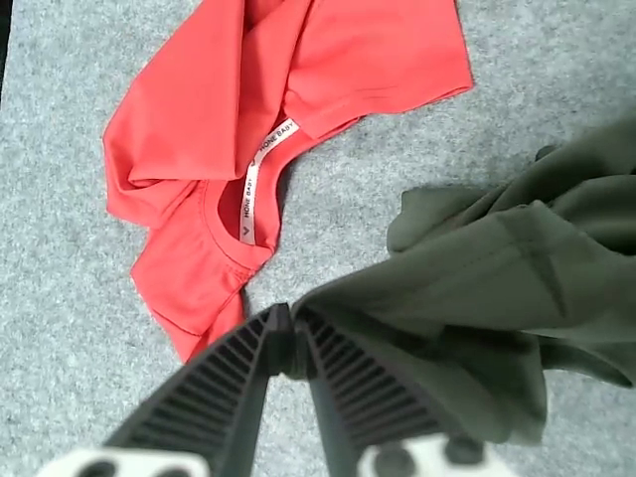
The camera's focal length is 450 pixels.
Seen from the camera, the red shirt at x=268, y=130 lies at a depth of 26.3 cm.
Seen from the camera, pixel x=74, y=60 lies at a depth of 35.9 cm.
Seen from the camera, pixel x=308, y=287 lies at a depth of 27.7 cm.
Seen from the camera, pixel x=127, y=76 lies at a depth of 33.9 cm.
